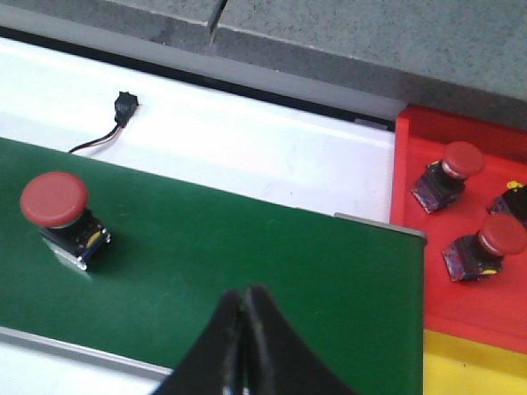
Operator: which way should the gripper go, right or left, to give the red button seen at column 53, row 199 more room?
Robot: right
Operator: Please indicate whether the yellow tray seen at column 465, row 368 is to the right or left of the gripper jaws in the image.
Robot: right
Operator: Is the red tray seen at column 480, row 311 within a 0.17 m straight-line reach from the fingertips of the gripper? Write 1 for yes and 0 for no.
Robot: 0
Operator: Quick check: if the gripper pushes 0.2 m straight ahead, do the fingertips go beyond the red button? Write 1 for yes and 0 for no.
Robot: 1
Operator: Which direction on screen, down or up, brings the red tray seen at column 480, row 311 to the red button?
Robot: up
